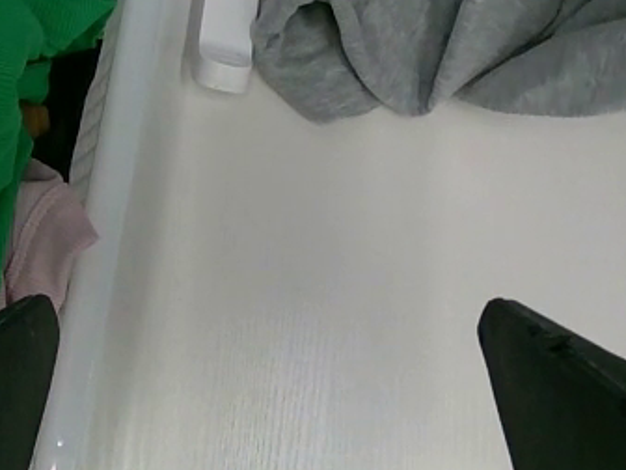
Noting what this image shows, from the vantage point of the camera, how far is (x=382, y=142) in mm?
413

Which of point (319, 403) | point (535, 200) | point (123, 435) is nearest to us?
point (123, 435)

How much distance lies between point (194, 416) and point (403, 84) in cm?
21.0

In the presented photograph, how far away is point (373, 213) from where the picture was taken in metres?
0.405

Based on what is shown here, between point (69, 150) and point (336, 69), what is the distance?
16.6cm

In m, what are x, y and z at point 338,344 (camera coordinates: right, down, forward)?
(0.013, 0.058, 0.389)

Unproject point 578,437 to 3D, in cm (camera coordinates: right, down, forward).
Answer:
(3.8, 2.9, 10.5)

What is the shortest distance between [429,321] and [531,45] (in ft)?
0.541

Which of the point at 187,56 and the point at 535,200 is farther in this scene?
the point at 535,200

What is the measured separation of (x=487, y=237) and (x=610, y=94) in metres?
0.116

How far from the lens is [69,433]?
0.250 meters

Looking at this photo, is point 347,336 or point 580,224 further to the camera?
point 580,224

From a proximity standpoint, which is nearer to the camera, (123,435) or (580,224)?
(123,435)

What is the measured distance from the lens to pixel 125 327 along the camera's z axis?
36.0 centimetres

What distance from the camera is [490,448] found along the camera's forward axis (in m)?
0.404

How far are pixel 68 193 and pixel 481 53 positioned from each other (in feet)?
0.821

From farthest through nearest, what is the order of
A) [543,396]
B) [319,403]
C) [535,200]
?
[535,200]
[319,403]
[543,396]

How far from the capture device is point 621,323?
1.436ft

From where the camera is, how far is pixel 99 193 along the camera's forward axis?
0.265m

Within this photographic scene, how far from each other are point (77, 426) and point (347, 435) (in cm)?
16.9

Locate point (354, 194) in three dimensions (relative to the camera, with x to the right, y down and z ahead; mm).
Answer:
(23, -22, 403)

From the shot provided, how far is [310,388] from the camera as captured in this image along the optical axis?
381 mm

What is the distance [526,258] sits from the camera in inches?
16.81
